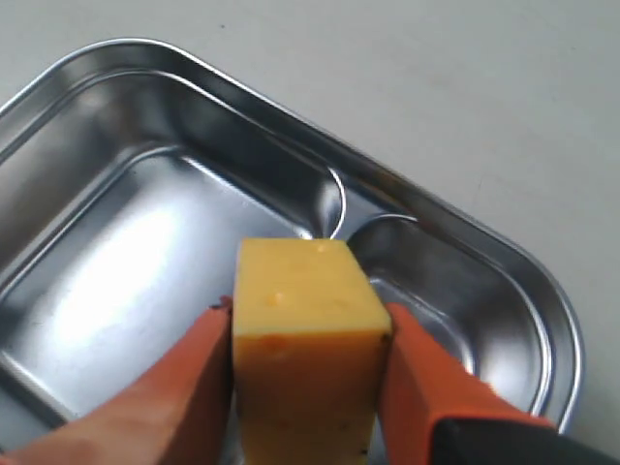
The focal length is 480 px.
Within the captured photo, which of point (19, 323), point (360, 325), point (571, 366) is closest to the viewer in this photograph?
point (360, 325)

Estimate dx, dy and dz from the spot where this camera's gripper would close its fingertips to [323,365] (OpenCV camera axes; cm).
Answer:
(0.4, 0.1, -1.8)

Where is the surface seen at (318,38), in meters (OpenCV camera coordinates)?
(0.006, -0.105, 0.288)

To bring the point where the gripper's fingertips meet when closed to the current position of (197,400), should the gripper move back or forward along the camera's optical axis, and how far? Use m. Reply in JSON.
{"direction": "back", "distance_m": 0.040}

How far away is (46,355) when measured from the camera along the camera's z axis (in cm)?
20.4

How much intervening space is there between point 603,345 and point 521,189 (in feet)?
0.272

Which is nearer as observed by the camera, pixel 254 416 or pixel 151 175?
pixel 254 416

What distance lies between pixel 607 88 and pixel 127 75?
0.895 ft

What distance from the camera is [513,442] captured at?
0.065 metres

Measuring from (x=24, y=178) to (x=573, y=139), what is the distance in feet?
0.911

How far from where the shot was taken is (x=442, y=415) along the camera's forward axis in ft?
0.237

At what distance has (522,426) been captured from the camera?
2.71 inches

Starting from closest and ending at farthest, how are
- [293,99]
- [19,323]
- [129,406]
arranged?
[129,406] → [19,323] → [293,99]

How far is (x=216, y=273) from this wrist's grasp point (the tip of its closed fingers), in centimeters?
11.1

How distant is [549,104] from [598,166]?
0.045 metres

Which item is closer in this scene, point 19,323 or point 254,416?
point 254,416

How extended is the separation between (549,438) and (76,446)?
0.207 ft

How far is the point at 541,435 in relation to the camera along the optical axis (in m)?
0.067

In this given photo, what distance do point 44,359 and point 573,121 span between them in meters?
0.294

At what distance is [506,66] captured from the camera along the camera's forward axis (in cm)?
28.9

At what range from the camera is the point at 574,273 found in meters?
0.235

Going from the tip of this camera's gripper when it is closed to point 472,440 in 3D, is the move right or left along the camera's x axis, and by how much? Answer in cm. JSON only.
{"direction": "right", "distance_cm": 2.3}

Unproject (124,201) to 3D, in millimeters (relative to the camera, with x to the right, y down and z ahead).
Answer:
(-90, -6, 234)

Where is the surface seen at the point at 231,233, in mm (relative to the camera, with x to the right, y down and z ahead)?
(-38, 10, 231)

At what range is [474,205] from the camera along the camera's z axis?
0.246 meters

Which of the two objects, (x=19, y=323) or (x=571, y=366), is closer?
(x=571, y=366)

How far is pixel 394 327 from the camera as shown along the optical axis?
0.335 ft
